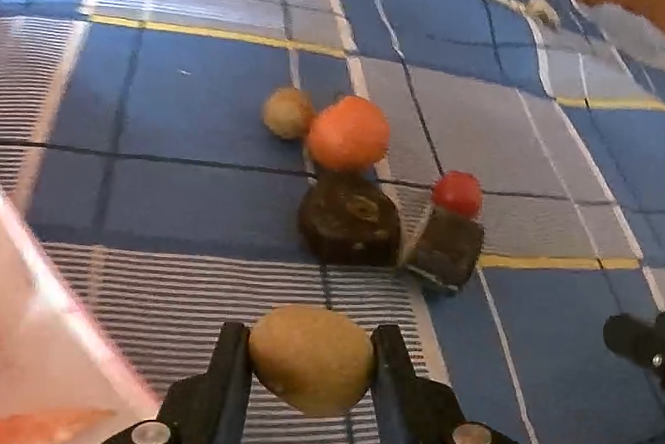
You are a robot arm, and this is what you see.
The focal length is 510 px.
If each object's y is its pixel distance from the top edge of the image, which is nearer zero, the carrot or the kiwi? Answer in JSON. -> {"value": "the kiwi"}
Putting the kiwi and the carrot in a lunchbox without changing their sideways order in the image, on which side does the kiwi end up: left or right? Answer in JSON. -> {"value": "right"}
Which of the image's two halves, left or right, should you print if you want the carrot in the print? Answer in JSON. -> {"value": "left"}
